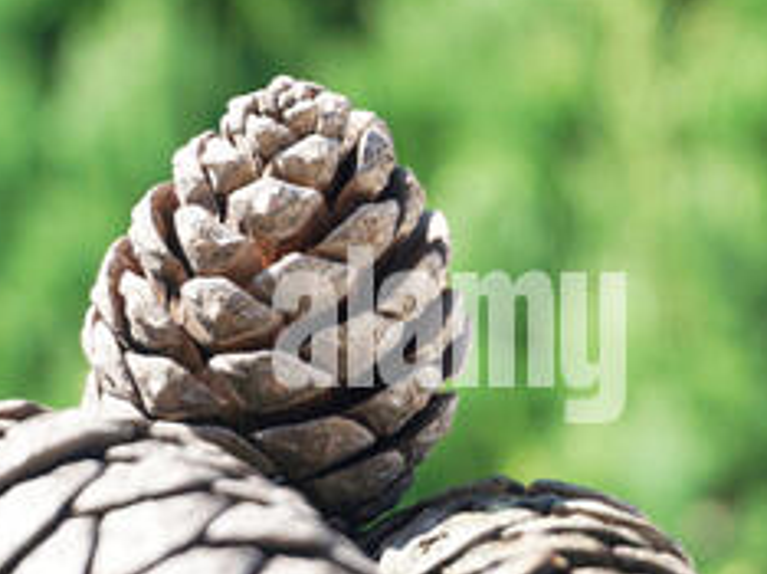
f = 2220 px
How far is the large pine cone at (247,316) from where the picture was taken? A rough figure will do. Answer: Approx. 37 cm.
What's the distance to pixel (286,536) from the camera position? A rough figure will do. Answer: Approx. 34 cm.
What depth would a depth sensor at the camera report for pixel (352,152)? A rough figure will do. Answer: Approx. 39 cm.
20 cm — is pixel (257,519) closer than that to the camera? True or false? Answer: False.
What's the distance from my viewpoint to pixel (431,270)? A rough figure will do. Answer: Approx. 39 cm.
